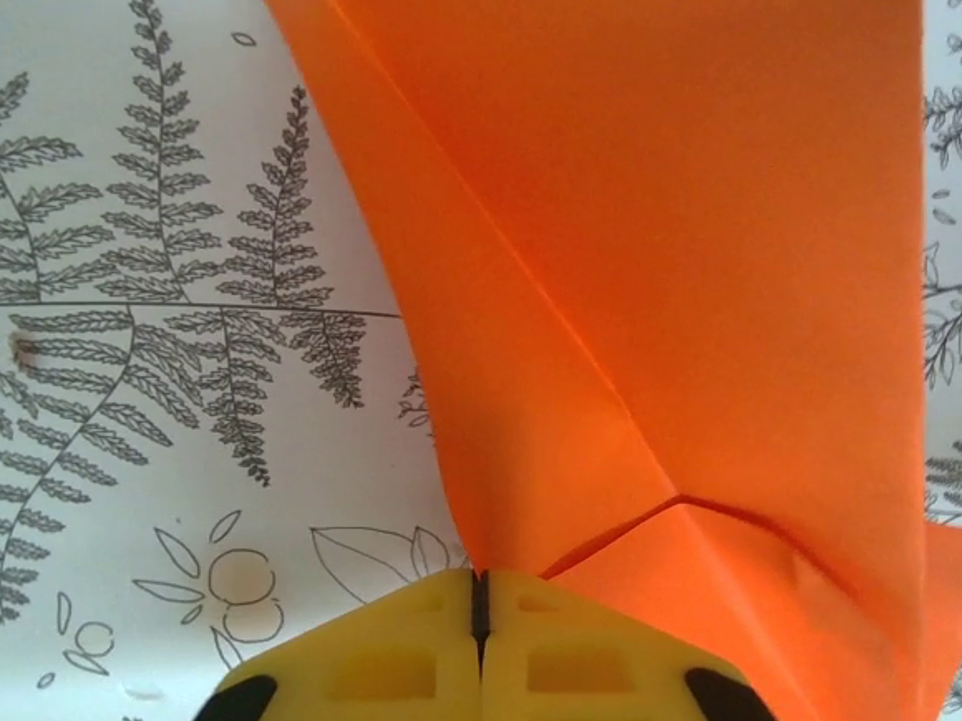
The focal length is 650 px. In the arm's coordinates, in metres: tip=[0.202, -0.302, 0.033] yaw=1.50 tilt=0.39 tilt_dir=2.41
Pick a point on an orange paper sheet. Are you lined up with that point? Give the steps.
Orange paper sheet: pixel (637, 181)
Spot straight below the gripper: (452, 544)
Gap right in the picture ≈ 0.032 m
Gap up in the picture ≈ 0.061 m
Picture right, in the arm's axes = (cos(yaw), sin(yaw)) = (cos(1.50), sin(1.50)) = (0.071, 0.997)
Picture up, in the arm's axes = (-sin(yaw), cos(yaw)) = (-0.997, 0.071)
Move = gap right · picture right + gap up · picture up = 0.032 · (0.071, 0.997) + 0.061 · (-0.997, 0.071) = (-0.059, 0.036) m
Target = tip + move = (0.202, -0.302) + (-0.059, 0.036) = (0.143, -0.266) m
Length of the move = √((-0.059)² + 0.036²) = 0.069 m
Lined up (within 0.02 m)? 0.069 ≥ 0.02, so no
